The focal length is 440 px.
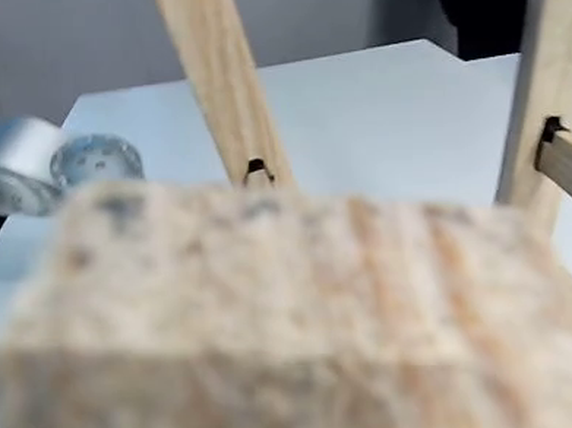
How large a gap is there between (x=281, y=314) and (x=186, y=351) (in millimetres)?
12

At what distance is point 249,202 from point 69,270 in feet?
0.082

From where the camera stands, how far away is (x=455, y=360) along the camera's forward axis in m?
0.049

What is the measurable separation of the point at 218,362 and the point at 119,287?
0.052 ft

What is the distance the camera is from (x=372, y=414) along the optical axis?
0.163ft

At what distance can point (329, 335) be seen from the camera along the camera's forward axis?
0.050m

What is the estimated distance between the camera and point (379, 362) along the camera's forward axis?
0.049 m

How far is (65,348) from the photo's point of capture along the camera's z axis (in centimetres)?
4.9

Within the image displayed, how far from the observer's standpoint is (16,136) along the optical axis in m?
0.323

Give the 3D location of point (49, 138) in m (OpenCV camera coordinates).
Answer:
(-0.166, -0.052, 0.329)

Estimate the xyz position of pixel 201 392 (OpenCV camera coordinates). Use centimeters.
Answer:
(-1.0, 2.1, 5.0)

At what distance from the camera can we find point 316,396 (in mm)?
50

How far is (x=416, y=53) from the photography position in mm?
863

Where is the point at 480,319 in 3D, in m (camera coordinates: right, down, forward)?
(0.024, 0.013, 0.054)

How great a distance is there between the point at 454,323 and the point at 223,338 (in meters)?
0.028

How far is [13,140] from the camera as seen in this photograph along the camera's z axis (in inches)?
12.66

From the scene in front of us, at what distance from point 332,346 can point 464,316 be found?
18 mm
